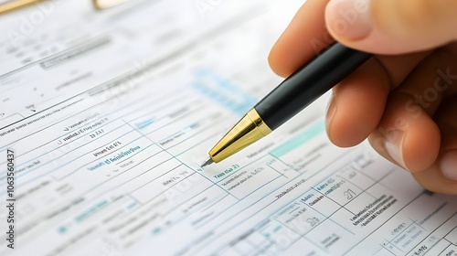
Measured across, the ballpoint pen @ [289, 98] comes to 1 cm.
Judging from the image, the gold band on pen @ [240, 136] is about 2 cm long.
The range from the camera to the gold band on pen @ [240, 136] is 30 cm.
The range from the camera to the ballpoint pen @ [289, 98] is 29 cm.
